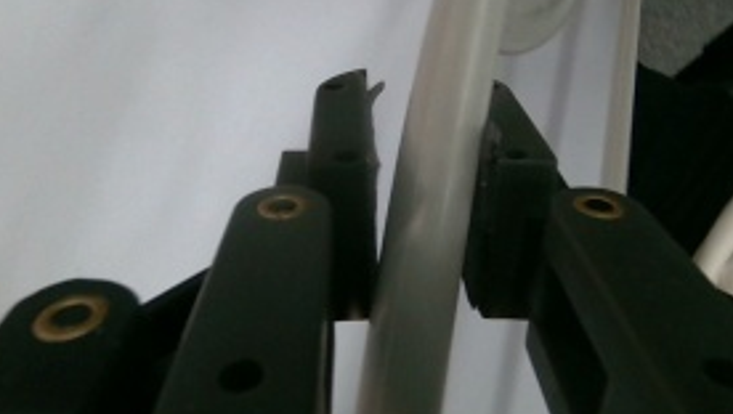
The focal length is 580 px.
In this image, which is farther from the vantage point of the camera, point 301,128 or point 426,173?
point 301,128

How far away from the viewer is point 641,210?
0.08 meters

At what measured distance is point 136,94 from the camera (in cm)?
24.4

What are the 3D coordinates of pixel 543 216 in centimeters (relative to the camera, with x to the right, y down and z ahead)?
(2.7, 0.1, 8.8)

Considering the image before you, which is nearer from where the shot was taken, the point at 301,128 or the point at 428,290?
the point at 428,290

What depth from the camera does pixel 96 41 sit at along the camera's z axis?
0.24 metres

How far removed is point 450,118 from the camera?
0.298 feet

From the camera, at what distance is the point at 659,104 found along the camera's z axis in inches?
15.84

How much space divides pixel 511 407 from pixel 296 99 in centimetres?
16.6

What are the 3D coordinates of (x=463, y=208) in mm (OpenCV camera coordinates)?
(15, 0, 90)

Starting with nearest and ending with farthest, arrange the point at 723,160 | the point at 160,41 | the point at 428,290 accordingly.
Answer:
the point at 428,290, the point at 160,41, the point at 723,160

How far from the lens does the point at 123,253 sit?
0.23 meters

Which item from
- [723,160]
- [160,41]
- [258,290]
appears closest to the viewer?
[258,290]

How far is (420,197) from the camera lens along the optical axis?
8.9 centimetres

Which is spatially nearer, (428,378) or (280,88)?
(428,378)

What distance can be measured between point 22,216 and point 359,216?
0.19 meters

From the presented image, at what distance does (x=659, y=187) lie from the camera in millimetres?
389

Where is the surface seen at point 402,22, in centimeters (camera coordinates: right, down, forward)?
(1.7, -9.0, 27.7)

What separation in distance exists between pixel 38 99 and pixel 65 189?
40 millimetres

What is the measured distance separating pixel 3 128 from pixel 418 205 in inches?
8.29

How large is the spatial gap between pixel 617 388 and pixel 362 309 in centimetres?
4.3

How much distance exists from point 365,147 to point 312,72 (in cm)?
18.0

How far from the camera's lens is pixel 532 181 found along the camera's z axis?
0.285 ft
